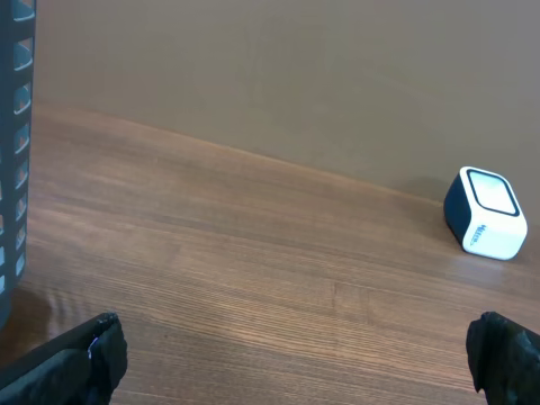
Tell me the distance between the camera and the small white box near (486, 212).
The small white box near (486, 212) is at a depth of 0.480 m.

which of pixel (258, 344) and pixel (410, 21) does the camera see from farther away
Out of pixel (258, 344) and pixel (410, 21), the one further from the camera is pixel (410, 21).

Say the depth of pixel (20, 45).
The distance from the camera to pixel (20, 45) comes out to 0.190 m.

